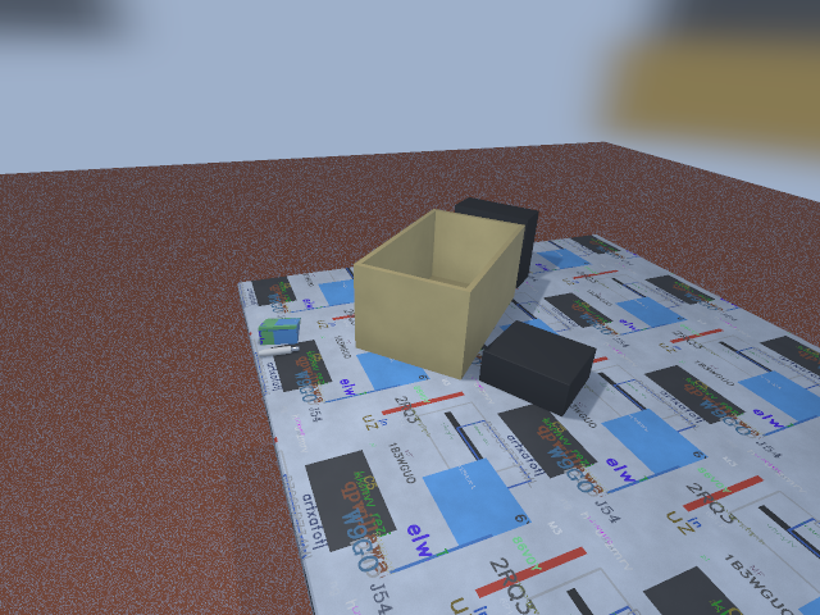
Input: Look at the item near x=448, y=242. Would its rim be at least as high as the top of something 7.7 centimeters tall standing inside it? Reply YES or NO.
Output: YES
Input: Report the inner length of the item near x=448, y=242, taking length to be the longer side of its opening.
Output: 24.1 centimeters
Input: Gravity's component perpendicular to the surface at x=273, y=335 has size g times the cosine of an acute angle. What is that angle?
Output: 90 deg
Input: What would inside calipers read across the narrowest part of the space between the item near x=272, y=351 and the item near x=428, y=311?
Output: 7.5 centimeters
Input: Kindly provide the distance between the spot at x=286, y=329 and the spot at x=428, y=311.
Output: 20.4 centimeters
